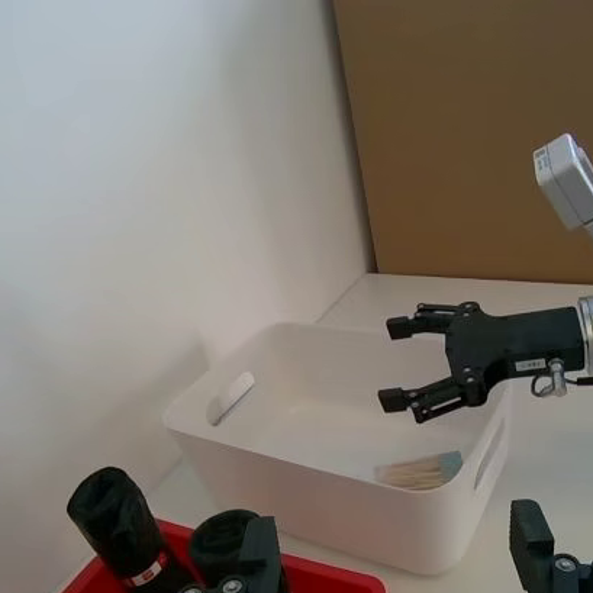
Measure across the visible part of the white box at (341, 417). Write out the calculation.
Actual size: about 21.5 cm
Edges: (304, 537), (369, 332)
Size in pixels = sqrt((369 - 304)^2 + (537 - 332)^2) = 215 px
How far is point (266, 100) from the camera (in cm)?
72.7
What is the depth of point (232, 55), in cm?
66.5
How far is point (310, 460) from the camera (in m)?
0.621
